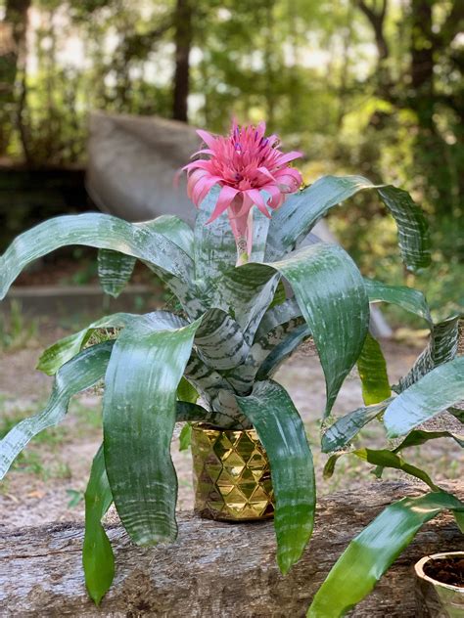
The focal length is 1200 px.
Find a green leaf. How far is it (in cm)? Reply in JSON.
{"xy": [146, 422], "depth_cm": 151.0}
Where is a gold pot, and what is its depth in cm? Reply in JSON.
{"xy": [230, 475], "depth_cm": 180.1}
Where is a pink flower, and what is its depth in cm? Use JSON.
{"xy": [243, 177], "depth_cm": 163.6}
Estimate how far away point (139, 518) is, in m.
1.536
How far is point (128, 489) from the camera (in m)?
1.520
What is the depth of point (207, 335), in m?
1.690
